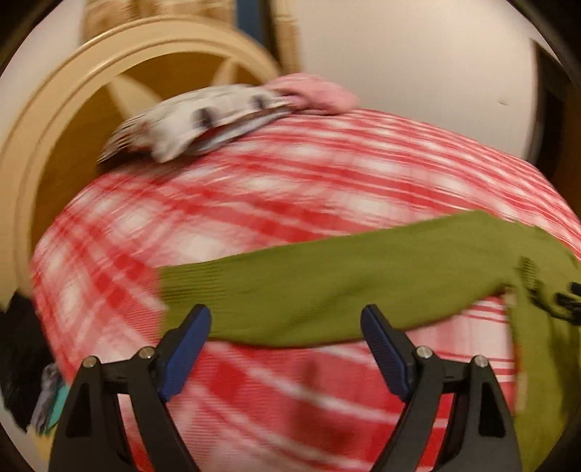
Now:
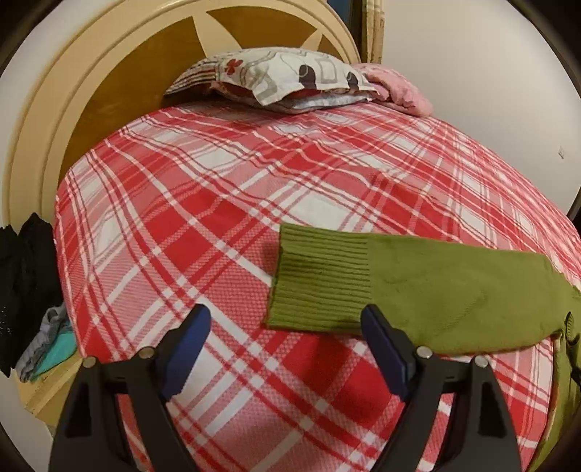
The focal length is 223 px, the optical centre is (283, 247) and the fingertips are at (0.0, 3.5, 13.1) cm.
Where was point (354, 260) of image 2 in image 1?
[212, 281]
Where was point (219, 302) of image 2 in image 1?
[138, 328]
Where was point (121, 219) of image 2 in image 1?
[76, 285]
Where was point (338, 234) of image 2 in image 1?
[201, 264]
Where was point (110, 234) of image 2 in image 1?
[71, 298]
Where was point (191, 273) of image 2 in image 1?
[119, 312]
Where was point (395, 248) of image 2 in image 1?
[252, 263]
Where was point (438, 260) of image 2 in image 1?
[298, 262]
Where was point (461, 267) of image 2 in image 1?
[328, 261]
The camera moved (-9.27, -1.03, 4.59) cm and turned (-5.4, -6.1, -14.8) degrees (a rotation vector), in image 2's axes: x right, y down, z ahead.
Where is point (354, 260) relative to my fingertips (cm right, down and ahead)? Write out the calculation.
In image 1: (212, 281)
Lens distortion: small
Without the rotation = (212, 281) rotated by (5.4, 6.1, 14.8) degrees = (234, 244)
Disparity in x = 234 - 354 = -120 px
Pixels from centre = 234 - 283 = -49 px
Depth = (focal length * move right - pixels from centre * move ahead) / disparity = (223 * (-9.27) - (-49) * 4.59) / (-120) = (-2067.21 - (-224.91)) / (-120) = -1842.3 / (-120) = 15.4 cm
Right of the camera ≈ 5.1 cm
Down from the camera ≈ 0.9 cm
Offset = (right, down, depth) - fingertips = (5.1, 0.9, 15.4) - (0.0, 3.5, 13.1) = (5.1, -2.6, 2.3) cm
Between the fingers? no
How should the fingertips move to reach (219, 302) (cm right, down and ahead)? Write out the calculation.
In image 1: (138, 328)
Lens distortion: too large to triangulate
Depth by eye ≈ 13.6 cm
Right of the camera ≈ -4.1 cm
Down from the camera ≈ 3.5 cm
Offset = (right, down, depth) - fingertips = (-4.1, 3.5, 13.6) - (0.0, 3.5, 13.1) = (-4.1, 0.0, 0.5) cm
Between the fingers? maybe
